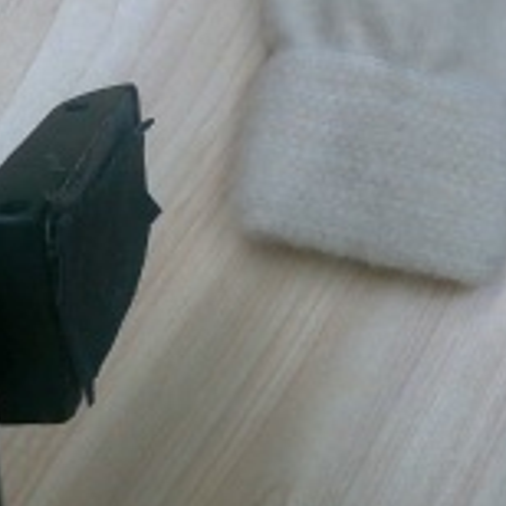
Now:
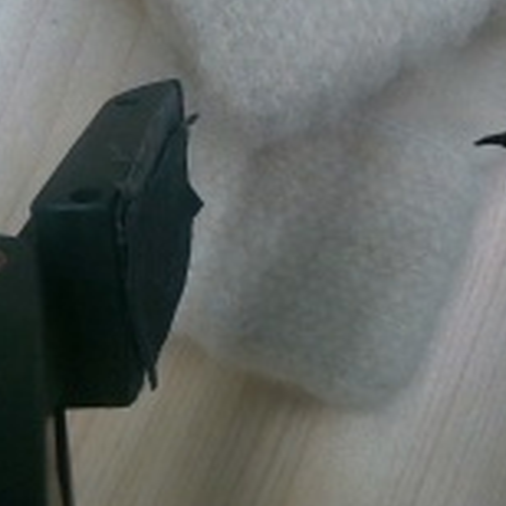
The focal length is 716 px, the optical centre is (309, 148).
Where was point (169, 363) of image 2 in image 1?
[231, 249]
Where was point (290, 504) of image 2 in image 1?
[309, 367]
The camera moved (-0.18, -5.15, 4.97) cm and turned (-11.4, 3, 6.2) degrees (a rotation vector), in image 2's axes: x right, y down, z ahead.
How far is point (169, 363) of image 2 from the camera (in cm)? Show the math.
Same point in image 1: (231, 249)
Lens distortion: small
With the camera's turn undone = (231, 249) rotated by (11.4, -3, -6.2) degrees = (197, 116)
Disparity in y = 116 - 363 = -247 px
Pixels from centre = 116 - 148 = -32 px
Depth = (focal length × move down - pixels from centre × move ahead) / disparity = (716 × (-5.15) - (-32) × 4.97) / (-247) = (-3687.4 - (-159.04)) / (-247) = -3528.36 / (-247) = 14.3 cm
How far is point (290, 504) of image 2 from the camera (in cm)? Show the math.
Same point in image 1: (309, 367)
Lens distortion: small
With the camera's turn undone = (309, 367) rotated by (11.4, -3, -6.2) degrees = (287, 219)
Disparity in y = 219 - 504 = -285 px
Pixels from centre = 219 - 148 = 71 px
Depth = (focal length × move down - pixels from centre × move ahead) / disparity = (716 × (-5.15) - 71 × 4.97) / (-285) = (-3687.4 - 352.87) / (-285) = -4040.27 / (-285) = 14.2 cm
